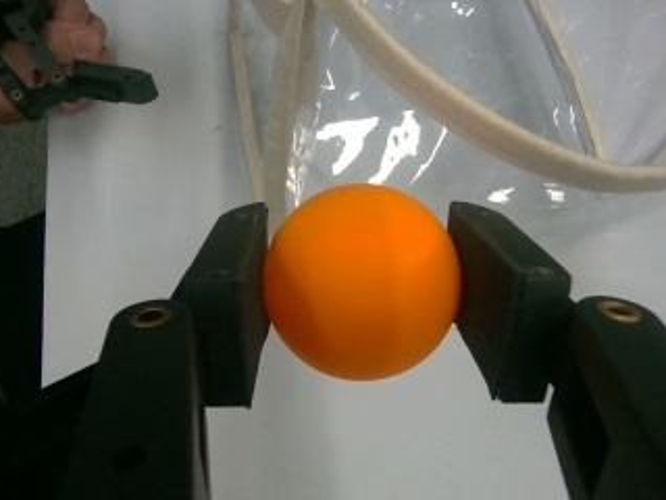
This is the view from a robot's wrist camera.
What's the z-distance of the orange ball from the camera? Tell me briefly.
From where the picture was taken, the orange ball is about 8.8 cm away.
